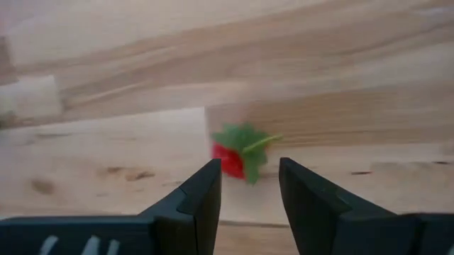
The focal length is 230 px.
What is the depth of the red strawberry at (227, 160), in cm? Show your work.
True size ≈ 2.5 cm
Opposite edges: (212, 154), (243, 167)
Apparent size = √((243 - 212)² + (167 - 154)²) = 34 px
Distance = focal length × true size / apparent size = 230 × 2.5 / 34 = 16.9 cm
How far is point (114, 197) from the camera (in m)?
0.212
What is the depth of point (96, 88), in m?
0.192
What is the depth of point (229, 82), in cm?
15.5
